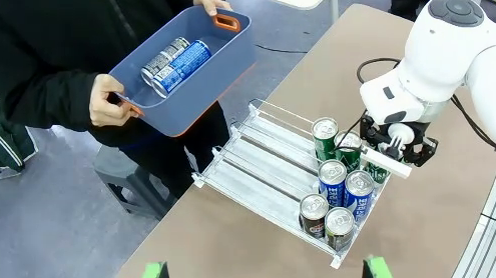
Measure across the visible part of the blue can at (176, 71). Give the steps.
Physical span: about 13.6 cm
Endpoints: (155, 90), (206, 46)
Span in the image = sqrt((206 - 155)^2 + (90 - 46)^2) = 67 px
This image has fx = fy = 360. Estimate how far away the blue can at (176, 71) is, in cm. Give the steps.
Depth = focal length * physical span / span in the image = 360 * 13.6 / 67 = 73.1 cm
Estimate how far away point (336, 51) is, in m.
0.984
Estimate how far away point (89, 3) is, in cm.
61.6
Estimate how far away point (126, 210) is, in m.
1.851
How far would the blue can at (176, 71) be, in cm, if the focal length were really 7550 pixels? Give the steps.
Depth = focal length * physical span / span in the image = 7550 * 13.6 / 67 = 1532.5 cm
